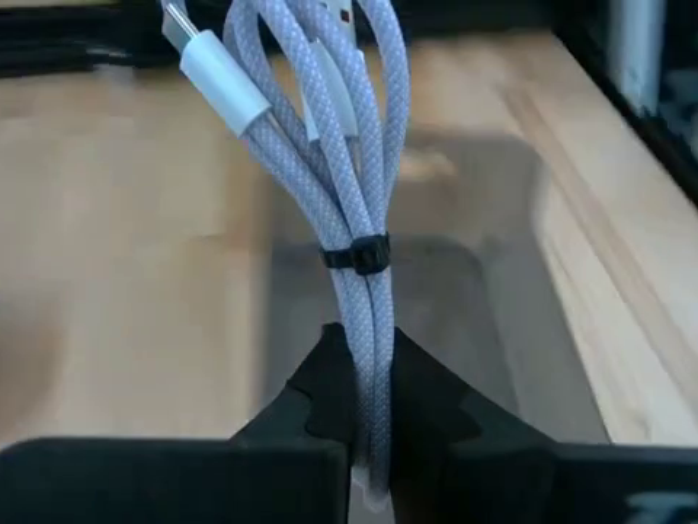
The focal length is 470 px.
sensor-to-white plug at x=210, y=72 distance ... 76 millimetres.
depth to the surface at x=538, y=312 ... 276 millimetres.
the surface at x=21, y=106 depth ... 354 millimetres.
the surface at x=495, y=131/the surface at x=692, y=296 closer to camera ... The surface at x=692, y=296.
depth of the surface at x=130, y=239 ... 289 millimetres.
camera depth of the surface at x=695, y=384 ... 257 millimetres.
